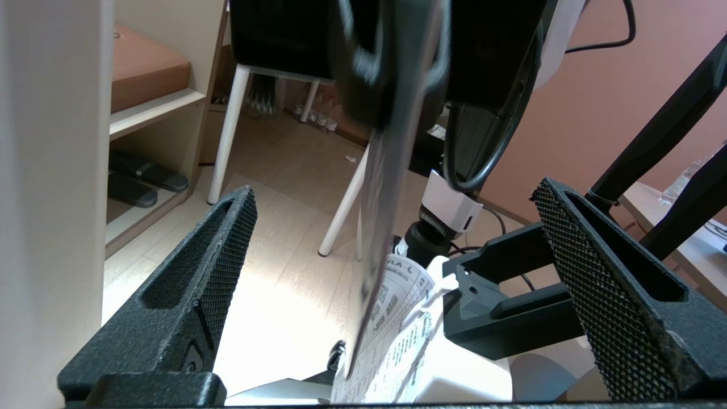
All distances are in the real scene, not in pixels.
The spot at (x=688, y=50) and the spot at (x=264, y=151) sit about 7 ft from each other.
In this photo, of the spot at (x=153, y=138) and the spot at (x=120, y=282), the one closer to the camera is the spot at (x=120, y=282).
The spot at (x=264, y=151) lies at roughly 6 ft from the camera.
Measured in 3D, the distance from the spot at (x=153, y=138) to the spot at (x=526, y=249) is 4 ft.
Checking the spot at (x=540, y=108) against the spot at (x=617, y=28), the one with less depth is the spot at (x=617, y=28).
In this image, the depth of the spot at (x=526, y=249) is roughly 1 ft.
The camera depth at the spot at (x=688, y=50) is 6 ft.
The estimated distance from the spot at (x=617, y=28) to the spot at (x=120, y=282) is 7 ft.
